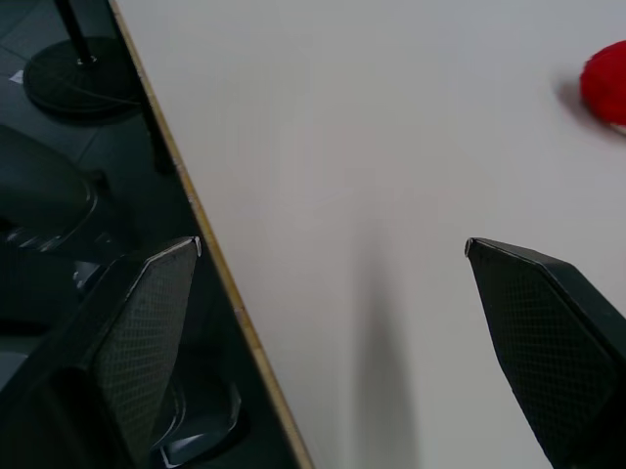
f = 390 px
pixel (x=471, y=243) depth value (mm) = 102
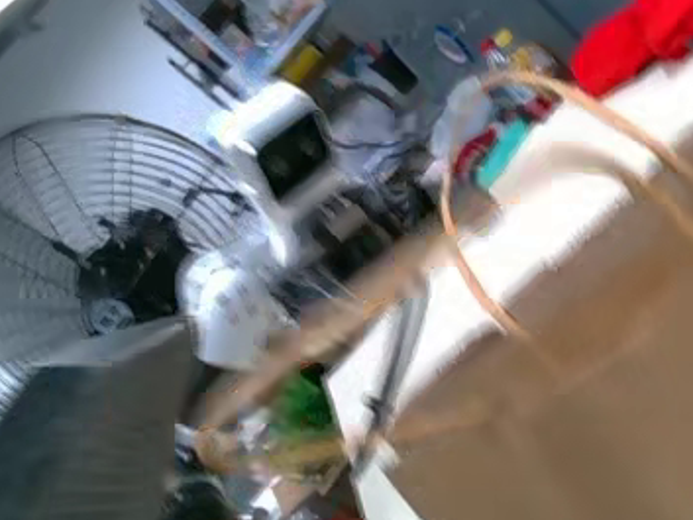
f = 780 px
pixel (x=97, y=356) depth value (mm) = 81
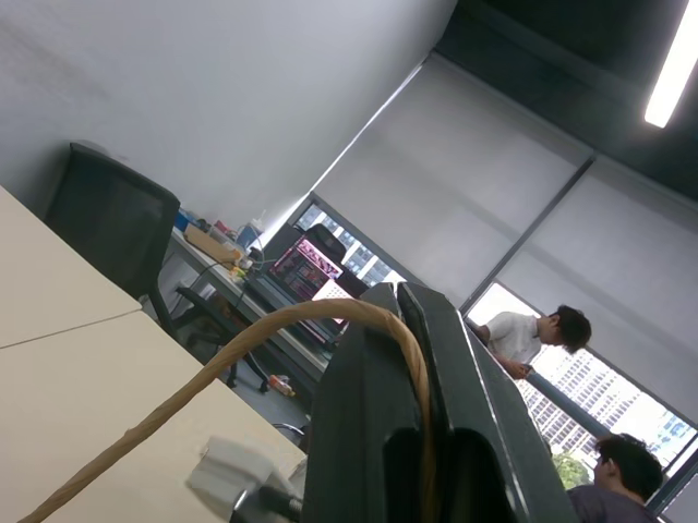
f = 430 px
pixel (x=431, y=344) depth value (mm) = 66
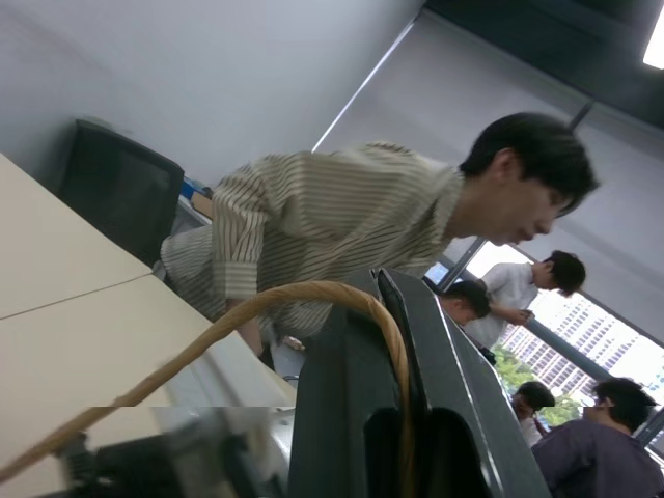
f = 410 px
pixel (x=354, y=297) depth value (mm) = 71
